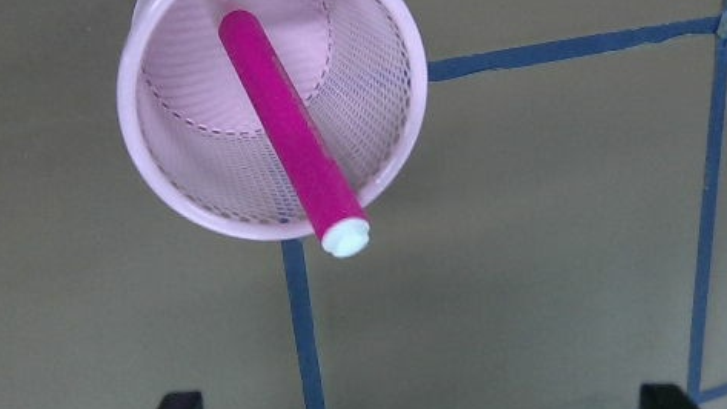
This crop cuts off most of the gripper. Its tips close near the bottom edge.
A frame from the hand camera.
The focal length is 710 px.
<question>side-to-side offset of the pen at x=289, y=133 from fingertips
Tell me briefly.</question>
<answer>Looks like 1.4 inches left.</answer>
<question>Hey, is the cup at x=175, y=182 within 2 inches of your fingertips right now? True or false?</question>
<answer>False.</answer>
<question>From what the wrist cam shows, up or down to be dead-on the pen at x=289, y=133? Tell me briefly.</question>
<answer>It's up.</answer>
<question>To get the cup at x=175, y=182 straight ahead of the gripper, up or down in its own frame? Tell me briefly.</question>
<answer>You'd move up.</answer>
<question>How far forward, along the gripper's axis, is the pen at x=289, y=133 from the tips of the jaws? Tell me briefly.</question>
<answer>2.7 inches more.</answer>
